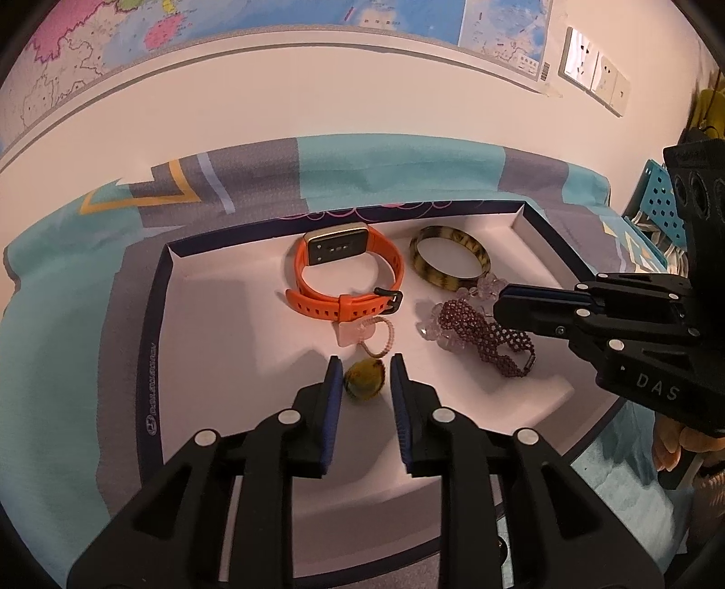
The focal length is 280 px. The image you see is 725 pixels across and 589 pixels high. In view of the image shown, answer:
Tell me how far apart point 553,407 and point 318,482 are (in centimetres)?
13.8

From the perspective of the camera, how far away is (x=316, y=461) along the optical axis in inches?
2.50

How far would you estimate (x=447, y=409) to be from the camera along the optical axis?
0.258 feet

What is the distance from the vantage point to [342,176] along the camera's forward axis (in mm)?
254

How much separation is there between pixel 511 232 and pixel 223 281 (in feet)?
0.816

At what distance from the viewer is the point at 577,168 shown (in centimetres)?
34.9

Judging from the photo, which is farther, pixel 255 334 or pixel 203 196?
pixel 203 196

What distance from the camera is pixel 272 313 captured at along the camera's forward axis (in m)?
0.154

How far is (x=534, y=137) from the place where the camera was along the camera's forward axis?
29.9 centimetres

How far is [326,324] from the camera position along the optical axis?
0.153 metres

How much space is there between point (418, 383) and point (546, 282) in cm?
17.3

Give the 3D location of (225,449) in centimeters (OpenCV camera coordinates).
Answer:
(-4.0, 4.5, 6.3)

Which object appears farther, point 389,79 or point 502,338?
point 389,79

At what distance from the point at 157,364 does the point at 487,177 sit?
37.2 cm

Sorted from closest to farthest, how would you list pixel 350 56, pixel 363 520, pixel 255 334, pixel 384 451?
pixel 363 520
pixel 384 451
pixel 255 334
pixel 350 56

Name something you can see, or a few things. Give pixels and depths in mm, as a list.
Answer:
- orange watch (347, 283): 173 mm

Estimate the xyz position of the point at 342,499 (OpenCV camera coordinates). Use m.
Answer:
(-0.009, 0.089, 0.096)

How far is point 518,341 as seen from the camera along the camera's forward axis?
0.153 metres
